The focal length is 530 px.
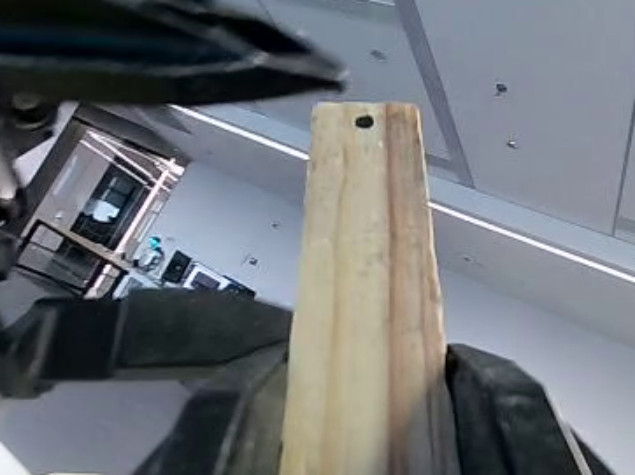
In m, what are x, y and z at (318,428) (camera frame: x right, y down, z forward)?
(0.000, 0.030, 0.081)

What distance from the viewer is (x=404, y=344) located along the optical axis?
0.09m

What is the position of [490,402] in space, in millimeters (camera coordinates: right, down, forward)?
(23, 22, 67)

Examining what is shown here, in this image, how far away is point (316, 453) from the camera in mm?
79

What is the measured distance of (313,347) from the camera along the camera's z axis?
0.302 feet

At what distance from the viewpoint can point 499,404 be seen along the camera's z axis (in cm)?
6.6

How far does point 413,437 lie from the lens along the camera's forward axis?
0.08m

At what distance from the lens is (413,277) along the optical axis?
0.328 feet

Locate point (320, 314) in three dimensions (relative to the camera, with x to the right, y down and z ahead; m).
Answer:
(0.000, 0.014, 0.097)

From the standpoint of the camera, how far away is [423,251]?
0.341 feet

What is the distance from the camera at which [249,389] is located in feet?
0.25

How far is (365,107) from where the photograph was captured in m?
0.13
